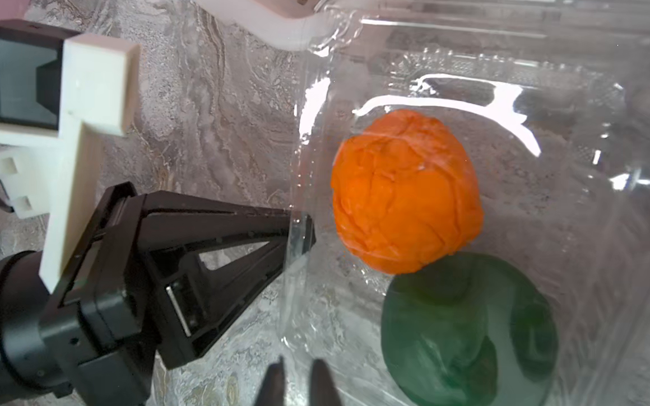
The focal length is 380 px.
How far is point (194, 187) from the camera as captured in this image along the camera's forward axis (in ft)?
1.01

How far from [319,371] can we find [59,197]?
0.354 ft

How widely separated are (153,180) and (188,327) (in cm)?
19.5

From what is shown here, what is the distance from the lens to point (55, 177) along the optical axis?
0.458 feet

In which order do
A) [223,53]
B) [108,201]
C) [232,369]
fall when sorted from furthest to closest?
[223,53], [232,369], [108,201]

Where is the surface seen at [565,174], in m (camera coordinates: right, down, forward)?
(0.128, -0.016, 0.215)

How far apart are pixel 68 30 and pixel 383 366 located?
22.5 centimetres

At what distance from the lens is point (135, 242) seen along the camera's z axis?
0.490 ft

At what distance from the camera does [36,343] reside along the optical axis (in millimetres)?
147

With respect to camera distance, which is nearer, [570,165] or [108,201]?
[108,201]

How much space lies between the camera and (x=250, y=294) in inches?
7.42

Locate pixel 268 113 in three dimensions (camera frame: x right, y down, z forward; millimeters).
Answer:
(-45, -66, 290)

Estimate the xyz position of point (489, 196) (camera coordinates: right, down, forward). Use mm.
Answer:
(93, -5, 227)

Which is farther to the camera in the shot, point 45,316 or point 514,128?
point 514,128

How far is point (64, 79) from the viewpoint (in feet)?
0.39

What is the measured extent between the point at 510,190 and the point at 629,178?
0.05 meters

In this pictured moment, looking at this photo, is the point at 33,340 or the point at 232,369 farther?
the point at 232,369

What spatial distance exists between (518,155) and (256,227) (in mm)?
153

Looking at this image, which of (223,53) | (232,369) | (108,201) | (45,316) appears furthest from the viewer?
(223,53)

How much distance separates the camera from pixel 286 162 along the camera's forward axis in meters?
0.28

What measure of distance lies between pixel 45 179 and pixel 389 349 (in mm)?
152

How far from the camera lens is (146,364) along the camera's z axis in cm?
15.2

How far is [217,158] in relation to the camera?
0.30 m
